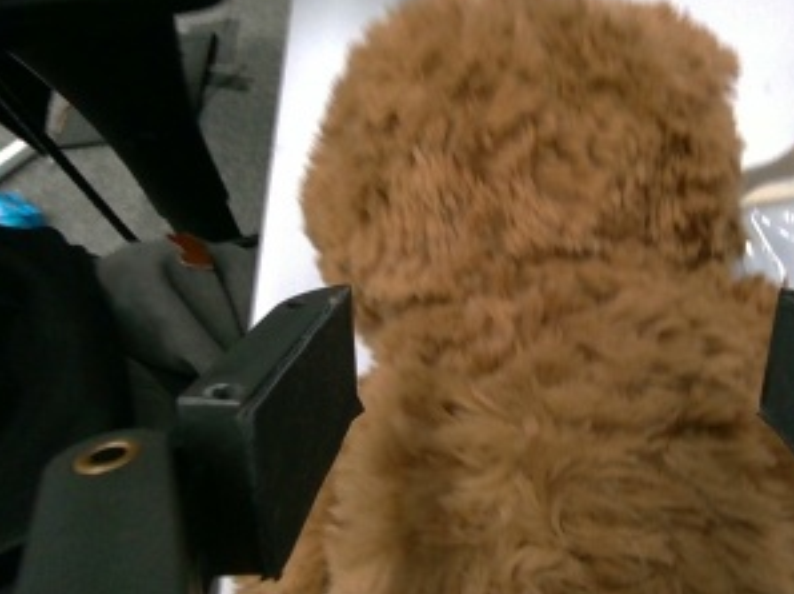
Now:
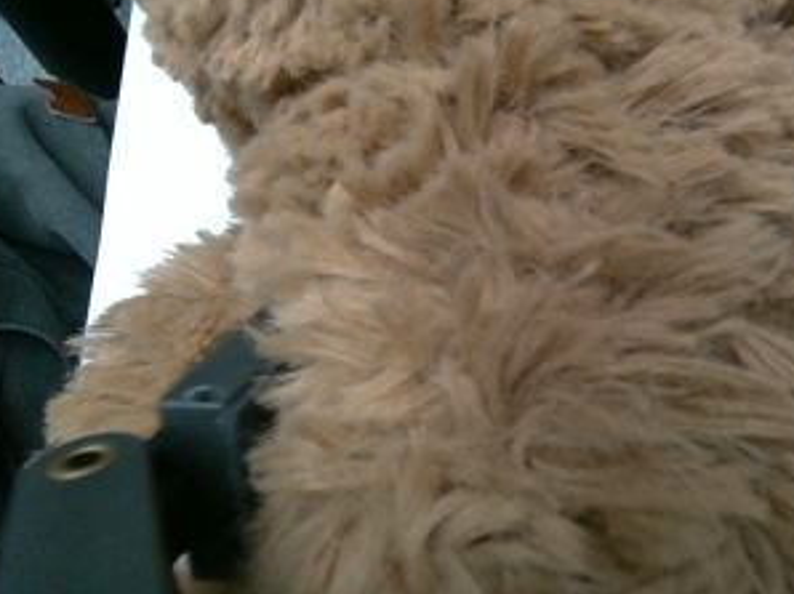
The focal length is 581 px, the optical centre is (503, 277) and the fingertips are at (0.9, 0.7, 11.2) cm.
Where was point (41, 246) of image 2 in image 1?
[171, 370]
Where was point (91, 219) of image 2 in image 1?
[213, 350]
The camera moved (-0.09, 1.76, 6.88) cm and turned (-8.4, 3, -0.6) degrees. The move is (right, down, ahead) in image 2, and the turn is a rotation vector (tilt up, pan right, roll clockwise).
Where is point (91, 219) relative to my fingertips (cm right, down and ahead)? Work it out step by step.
In image 1: (213, 350)
Lens distortion: small
With the camera's turn undone = (213, 350) rotated by (8.4, -3, 0.6) degrees = (176, 262)
Disparity in x = 176 - 91 = 85 px
Pixels from centre = 176 - 503 = -327 px
Depth = (focal length * move right - pixels from centre * move ahead) / disparity = (581 * (-0.09) - (-327) * 6.88) / 85 = (-52.29 - (-2249.76)) / 85 = 2197.47 / 85 = 25.9 cm
Right of the camera = (x - centre x) * depth / focal length = (91 - 503) * 25.9 / 581 = -18.4 cm
Down from the camera = (y - centre y) * depth / focal length = (219 - 277) * 25.9 / 581 = -2.6 cm
From the fingertips = (right, down, depth) - fingertips = (-18.4, -2.6, 25.9) - (0.9, 0.7, 11.2) = (-19.3, -3.3, 14.7) cm
Between the fingers? no
